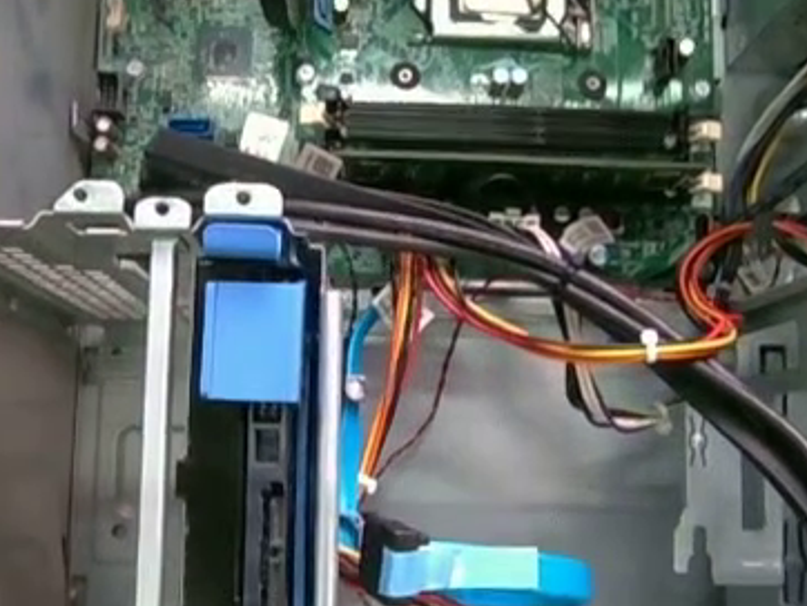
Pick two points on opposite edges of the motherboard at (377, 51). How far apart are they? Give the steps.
True size ≈ 24.3 cm
Opposite edges: (101, 51), (712, 51)
Apparent size = 712 - 101 = 611 px
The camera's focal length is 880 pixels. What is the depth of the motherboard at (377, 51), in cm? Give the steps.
Depth = focal length · true size / apparent size = 880 · 24.3 / 611 = 35.0 cm
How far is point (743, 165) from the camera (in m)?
0.339
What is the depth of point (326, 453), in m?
0.203
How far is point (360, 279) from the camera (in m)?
0.343
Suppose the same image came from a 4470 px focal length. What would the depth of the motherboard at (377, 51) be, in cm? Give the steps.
Depth = focal length · true size / apparent size = 4470 · 24.3 / 611 = 177.8 cm
